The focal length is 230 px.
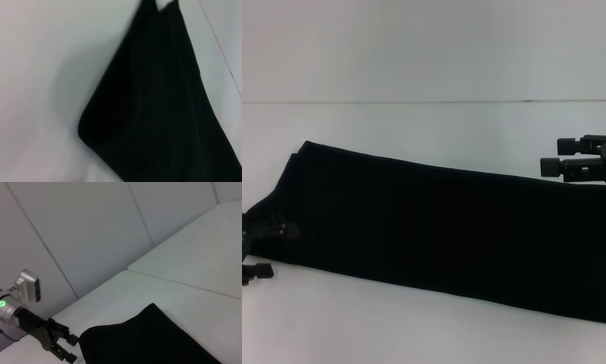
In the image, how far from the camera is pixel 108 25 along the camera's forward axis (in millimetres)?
214

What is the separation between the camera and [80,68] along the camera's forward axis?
18.7 centimetres

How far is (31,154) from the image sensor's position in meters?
0.153

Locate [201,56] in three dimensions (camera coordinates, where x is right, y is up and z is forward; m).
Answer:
(0.144, 0.063, 0.405)

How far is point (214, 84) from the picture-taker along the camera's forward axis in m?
0.459

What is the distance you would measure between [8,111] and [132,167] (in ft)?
0.478

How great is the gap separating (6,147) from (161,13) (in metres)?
0.238

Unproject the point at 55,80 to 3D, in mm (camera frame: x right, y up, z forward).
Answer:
(-46, 9, 168)

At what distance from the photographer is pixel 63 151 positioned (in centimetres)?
17.3

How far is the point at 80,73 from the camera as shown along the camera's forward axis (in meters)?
0.187

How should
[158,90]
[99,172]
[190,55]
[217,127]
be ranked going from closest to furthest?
1. [99,172]
2. [158,90]
3. [190,55]
4. [217,127]

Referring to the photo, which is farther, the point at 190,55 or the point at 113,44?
the point at 190,55

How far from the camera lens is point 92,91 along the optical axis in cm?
19.7

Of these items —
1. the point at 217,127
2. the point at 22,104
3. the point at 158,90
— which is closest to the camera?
the point at 22,104

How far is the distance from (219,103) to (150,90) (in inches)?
10.92

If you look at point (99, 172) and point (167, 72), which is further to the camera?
point (167, 72)

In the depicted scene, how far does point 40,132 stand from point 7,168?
0.096 feet

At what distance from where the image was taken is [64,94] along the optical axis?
174 mm

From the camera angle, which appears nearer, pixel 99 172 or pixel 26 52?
pixel 26 52

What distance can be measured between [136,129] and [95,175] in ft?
0.225

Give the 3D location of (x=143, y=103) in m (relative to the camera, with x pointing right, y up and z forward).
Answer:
(0.028, -0.013, 0.258)

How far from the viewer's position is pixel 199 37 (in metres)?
0.400

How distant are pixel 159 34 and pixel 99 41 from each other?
0.114 metres
